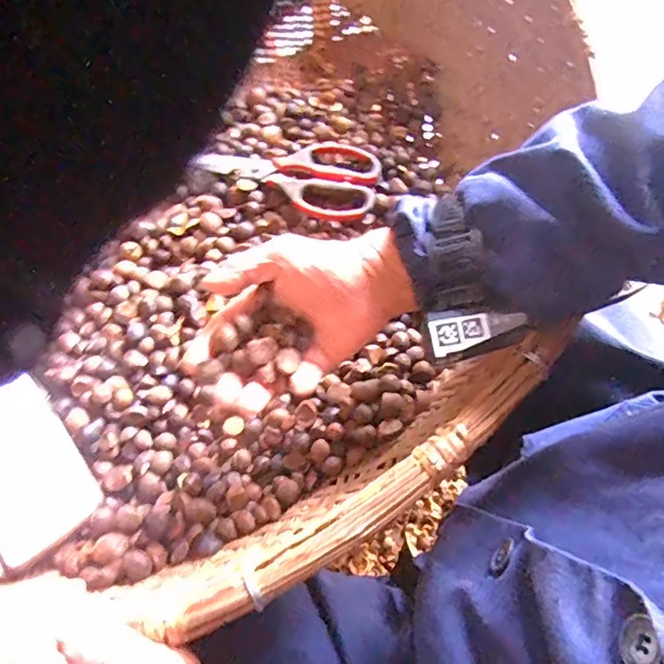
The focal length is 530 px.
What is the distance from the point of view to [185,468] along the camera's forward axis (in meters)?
0.445

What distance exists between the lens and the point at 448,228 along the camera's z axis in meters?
0.347

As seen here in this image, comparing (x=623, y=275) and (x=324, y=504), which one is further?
(x=324, y=504)

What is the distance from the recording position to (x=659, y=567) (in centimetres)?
20.5

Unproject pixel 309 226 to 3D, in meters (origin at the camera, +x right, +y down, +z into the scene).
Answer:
(-0.023, -0.109, 0.552)

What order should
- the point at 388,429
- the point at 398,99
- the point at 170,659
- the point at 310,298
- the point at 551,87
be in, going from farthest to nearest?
the point at 398,99 → the point at 551,87 → the point at 388,429 → the point at 310,298 → the point at 170,659

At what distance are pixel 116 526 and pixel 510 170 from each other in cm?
38.0

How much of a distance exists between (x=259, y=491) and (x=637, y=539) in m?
0.283

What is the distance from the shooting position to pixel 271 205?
0.552 m

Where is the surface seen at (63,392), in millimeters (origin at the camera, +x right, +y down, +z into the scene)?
(-228, 51, 453)

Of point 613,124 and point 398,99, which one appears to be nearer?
point 613,124

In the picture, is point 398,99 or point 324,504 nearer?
point 324,504

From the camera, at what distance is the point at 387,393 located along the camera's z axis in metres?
0.429

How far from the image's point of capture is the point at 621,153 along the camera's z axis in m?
0.305

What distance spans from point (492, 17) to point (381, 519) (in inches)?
21.45

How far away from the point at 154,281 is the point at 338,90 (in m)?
0.316

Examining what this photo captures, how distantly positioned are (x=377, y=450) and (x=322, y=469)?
0.155 ft

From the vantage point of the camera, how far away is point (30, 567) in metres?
0.401

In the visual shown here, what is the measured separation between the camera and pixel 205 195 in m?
0.555

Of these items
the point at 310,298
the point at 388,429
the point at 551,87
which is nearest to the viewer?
the point at 310,298

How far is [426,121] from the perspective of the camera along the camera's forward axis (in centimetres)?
60.6

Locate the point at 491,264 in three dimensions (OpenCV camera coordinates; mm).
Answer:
(100, -42, 337)

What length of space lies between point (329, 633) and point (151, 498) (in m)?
0.176
